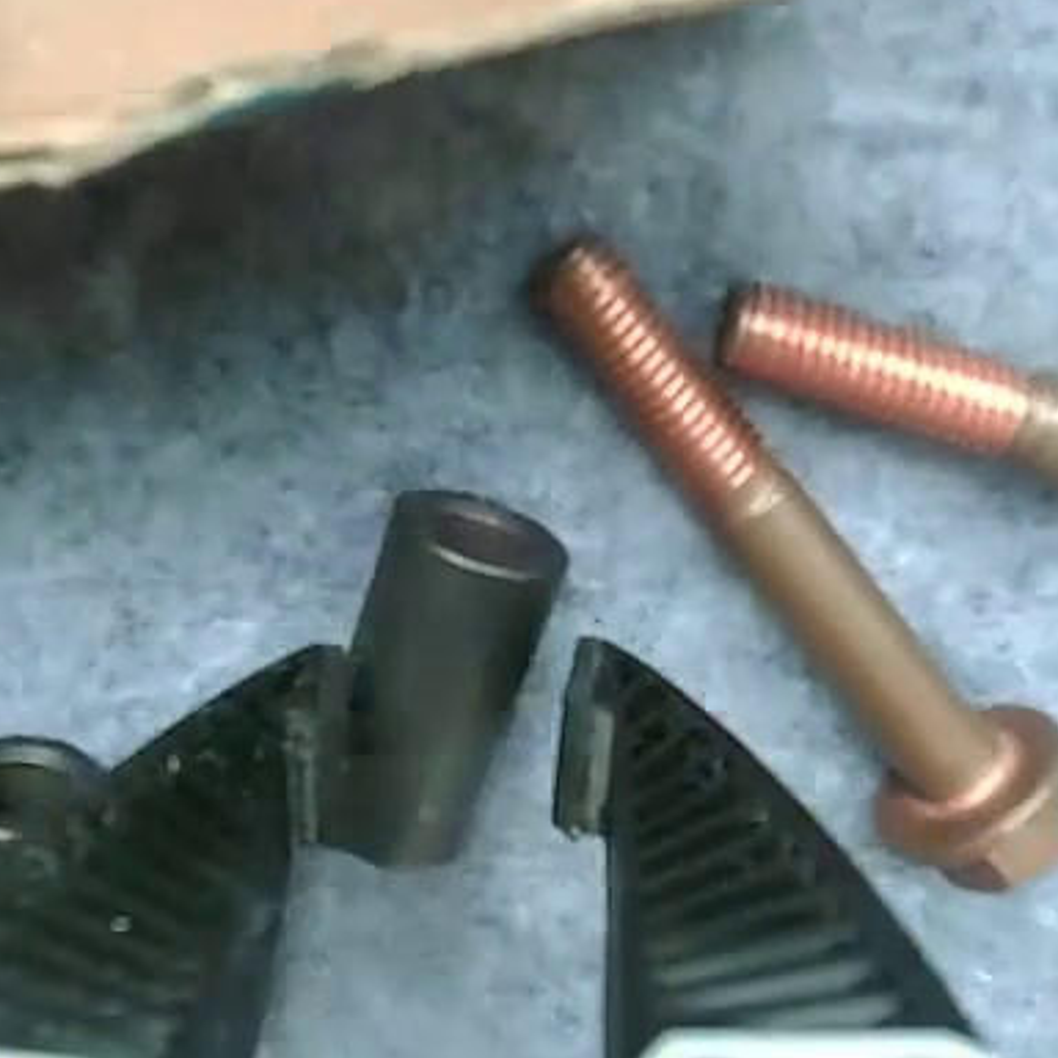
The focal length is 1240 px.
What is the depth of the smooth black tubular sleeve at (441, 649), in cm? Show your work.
True span ≈ 3.6 cm
Opposite edges: (372, 860), (491, 502)
Span in pixels = √((491 - 372)² + (860 - 502)²) = 377 px
Distance = focal length · true span / span in pixels = 1240 · 3.6 / 377 = 11.8 cm
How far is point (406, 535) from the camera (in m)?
0.12
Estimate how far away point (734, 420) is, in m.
0.12
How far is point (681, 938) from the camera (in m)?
0.09
